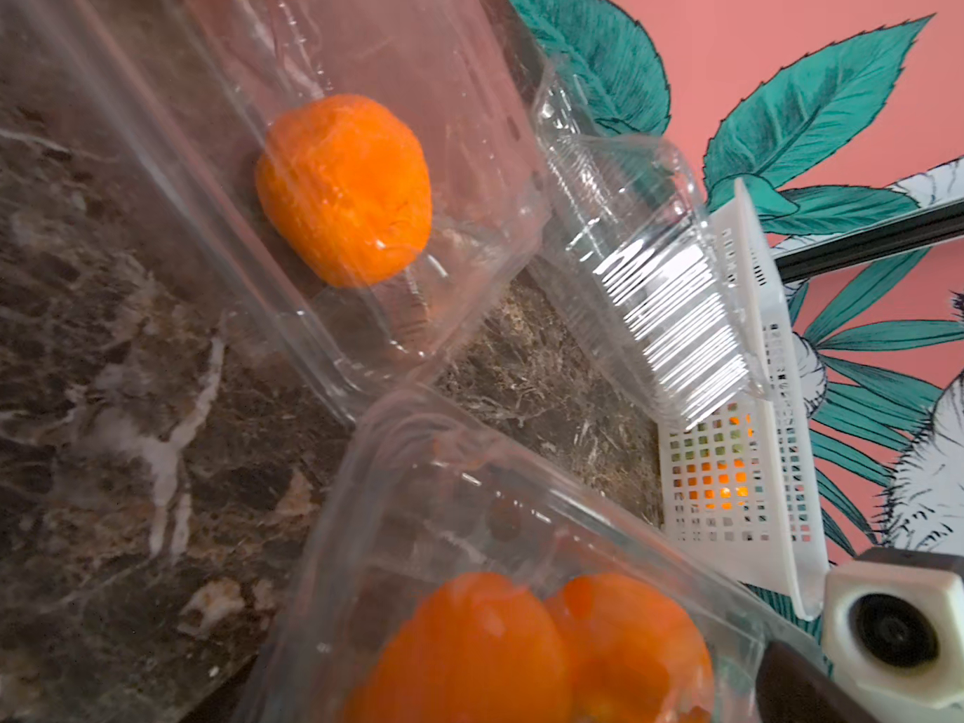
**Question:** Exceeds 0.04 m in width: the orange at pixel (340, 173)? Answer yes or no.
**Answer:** Yes.

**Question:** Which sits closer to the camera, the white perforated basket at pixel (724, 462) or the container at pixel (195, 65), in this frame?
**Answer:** The container.

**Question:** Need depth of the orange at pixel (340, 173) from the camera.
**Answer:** About 14.3 cm.

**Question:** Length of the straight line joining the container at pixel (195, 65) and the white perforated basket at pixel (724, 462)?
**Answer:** About 38.6 cm.

